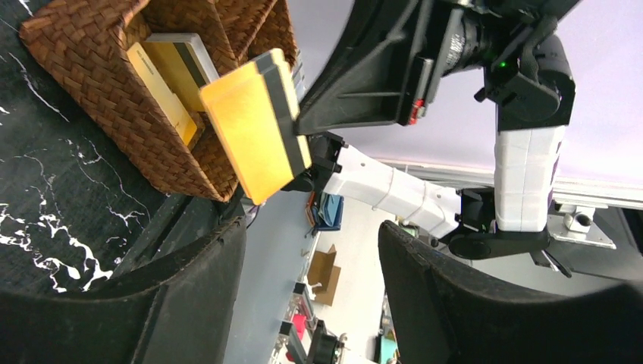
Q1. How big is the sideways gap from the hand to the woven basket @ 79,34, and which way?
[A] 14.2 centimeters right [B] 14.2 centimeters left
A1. [B]

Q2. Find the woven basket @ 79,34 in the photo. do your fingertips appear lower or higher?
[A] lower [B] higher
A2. [A]

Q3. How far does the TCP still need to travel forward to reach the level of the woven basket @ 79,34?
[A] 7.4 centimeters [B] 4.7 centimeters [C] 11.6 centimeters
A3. [C]

